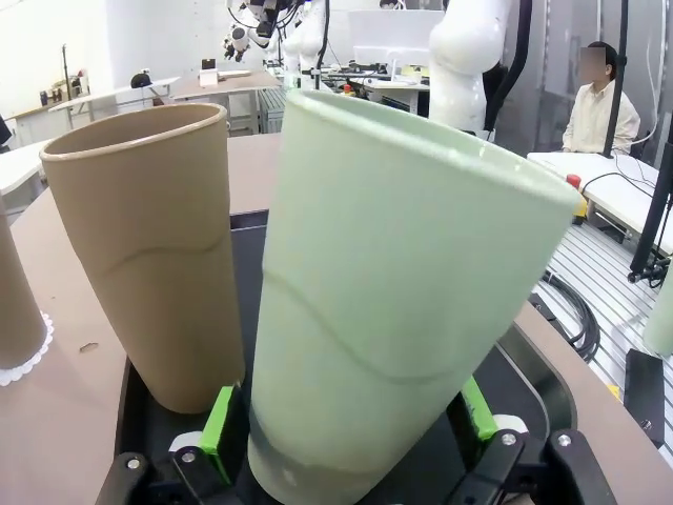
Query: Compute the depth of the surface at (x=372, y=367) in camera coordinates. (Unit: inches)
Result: roughly 3.0 in
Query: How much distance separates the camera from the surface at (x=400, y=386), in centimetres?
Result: roughly 7.9 cm
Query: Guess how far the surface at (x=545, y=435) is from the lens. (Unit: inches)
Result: roughly 7.2 in
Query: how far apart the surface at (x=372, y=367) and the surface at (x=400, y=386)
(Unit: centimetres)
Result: roughly 0.9 cm
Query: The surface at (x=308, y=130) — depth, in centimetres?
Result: roughly 6.1 cm
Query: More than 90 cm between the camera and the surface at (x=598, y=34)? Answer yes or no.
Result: yes
